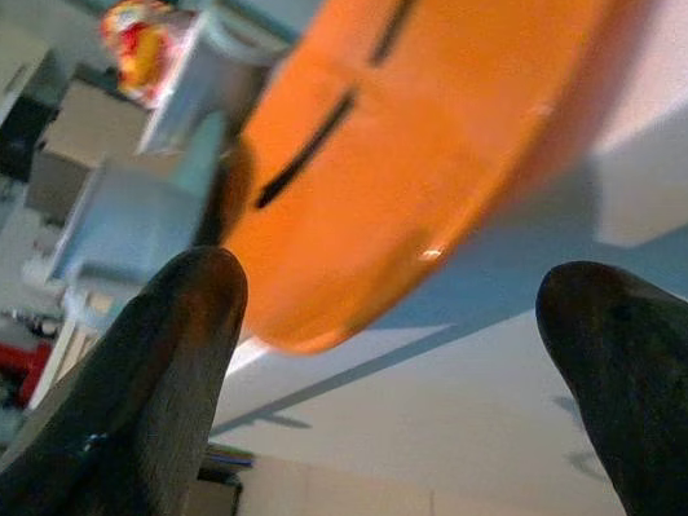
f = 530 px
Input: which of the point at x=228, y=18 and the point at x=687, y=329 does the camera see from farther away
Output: the point at x=228, y=18
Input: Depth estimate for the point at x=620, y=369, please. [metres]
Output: about 0.075 metres
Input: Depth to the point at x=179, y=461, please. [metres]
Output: about 0.071 metres
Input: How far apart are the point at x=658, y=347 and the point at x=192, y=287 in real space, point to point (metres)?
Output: about 0.067 metres
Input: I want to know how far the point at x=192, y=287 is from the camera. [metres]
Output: about 0.083 metres
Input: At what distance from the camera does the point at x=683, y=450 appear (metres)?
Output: about 0.064 metres
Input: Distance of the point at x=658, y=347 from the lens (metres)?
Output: about 0.068 metres
